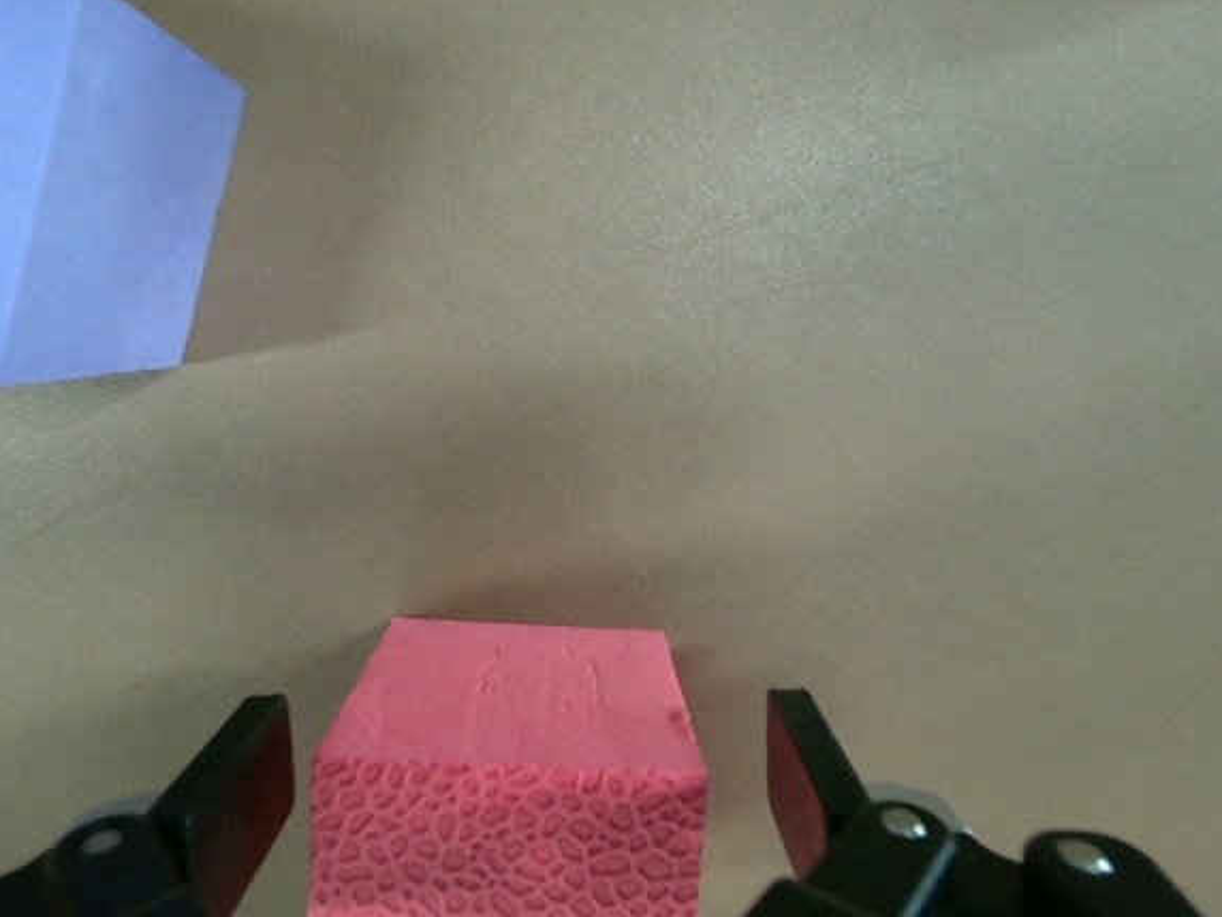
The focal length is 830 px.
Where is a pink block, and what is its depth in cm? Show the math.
Pixel: (509, 768)
Edges: (315, 768), (703, 768)
Span in the image = 703 − 315 = 388 px
True span ≈ 5.8 cm
Distance = focal length × true span / span in the image = 830 × 5.8 / 388 = 12.4 cm
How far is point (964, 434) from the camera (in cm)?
18.0
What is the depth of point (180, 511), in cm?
17.7
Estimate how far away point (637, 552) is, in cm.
18.1
